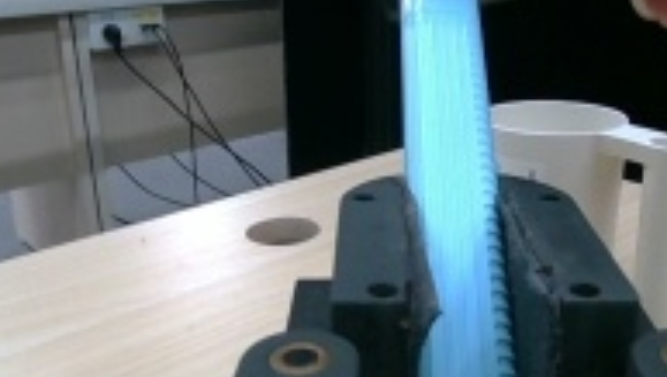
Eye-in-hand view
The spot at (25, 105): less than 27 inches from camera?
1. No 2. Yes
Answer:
1
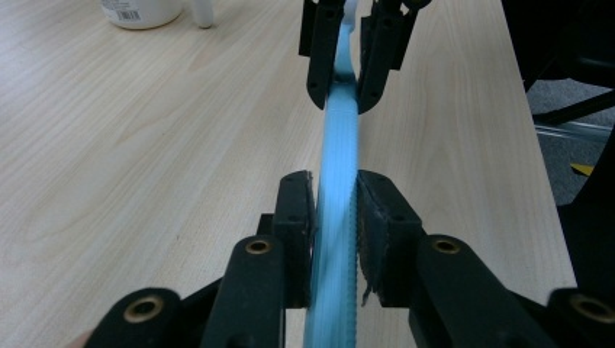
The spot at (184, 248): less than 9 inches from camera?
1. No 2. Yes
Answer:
2
